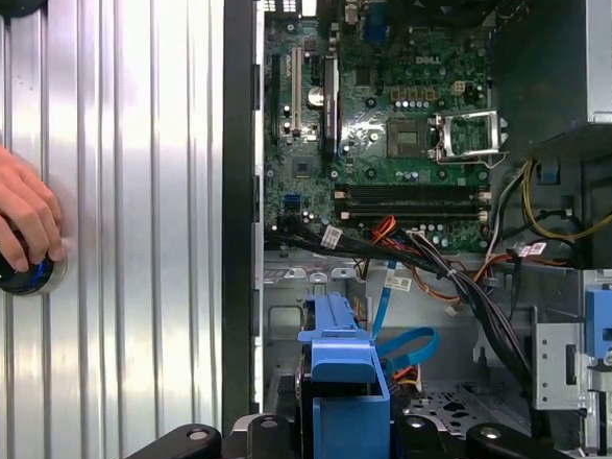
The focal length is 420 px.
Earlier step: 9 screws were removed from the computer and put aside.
Prompt: At what distance from the camera does the point at pixel (446,403) appear?
Response: ~40.6 cm

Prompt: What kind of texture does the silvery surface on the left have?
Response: Straight parallel ridges

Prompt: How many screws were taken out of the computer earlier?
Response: 9 screws were taken out earlier.

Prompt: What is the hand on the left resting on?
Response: The hand is resting on a dark, rounded object on the ridged metal surface.

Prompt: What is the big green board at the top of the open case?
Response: A computer motherboard

Prompt: What's the depth of the blue carrier at pixel (343,399) in this frame?
Response: ~11.5 cm

